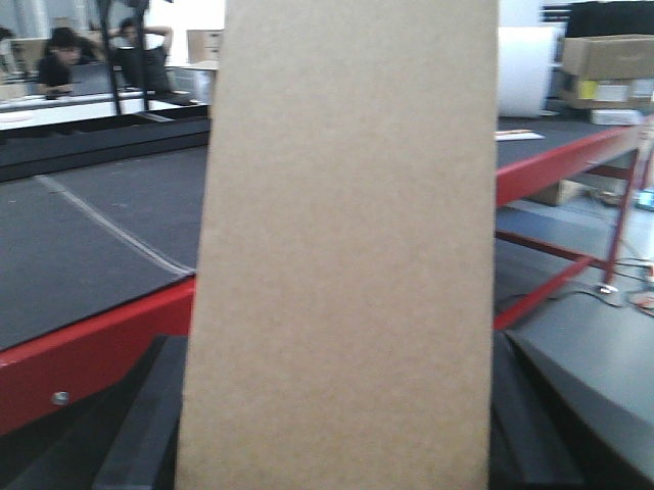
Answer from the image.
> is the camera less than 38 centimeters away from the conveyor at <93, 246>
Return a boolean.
false
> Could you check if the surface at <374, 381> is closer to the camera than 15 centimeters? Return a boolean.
true
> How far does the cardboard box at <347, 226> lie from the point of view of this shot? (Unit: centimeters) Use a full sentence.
The depth of the cardboard box at <347, 226> is 8.3 centimeters.
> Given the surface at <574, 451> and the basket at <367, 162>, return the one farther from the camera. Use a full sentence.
This photo doesn't show any basket.
